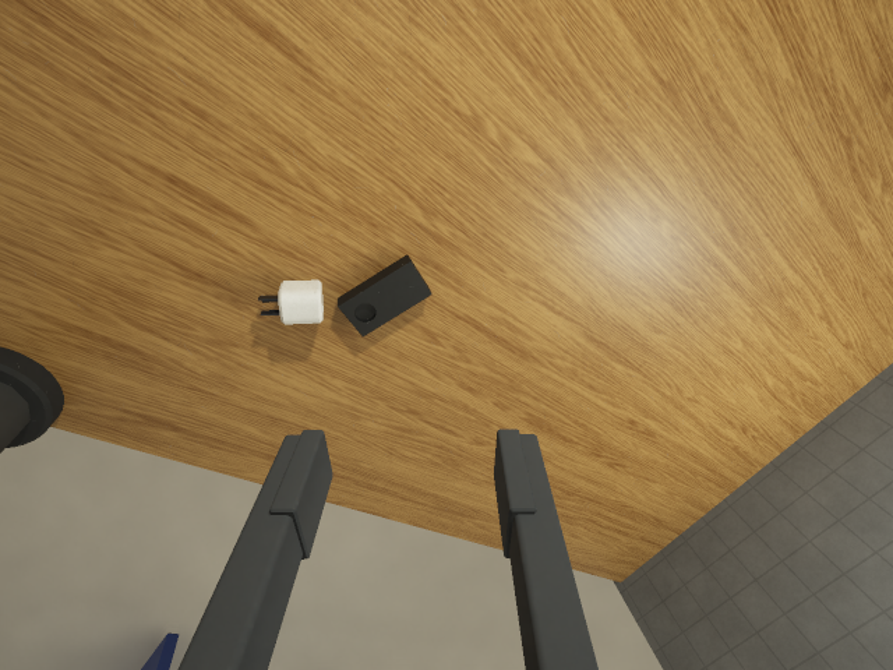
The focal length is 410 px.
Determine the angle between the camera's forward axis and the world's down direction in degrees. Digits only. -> 33
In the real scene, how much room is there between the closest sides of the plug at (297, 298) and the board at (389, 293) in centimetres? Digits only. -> 1.2
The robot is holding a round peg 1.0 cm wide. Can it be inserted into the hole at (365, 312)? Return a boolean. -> True
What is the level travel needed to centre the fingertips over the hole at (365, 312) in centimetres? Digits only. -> 7.0
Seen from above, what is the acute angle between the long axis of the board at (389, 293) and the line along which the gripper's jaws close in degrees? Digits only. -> 29
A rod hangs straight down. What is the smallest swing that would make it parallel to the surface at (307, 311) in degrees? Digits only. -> 89
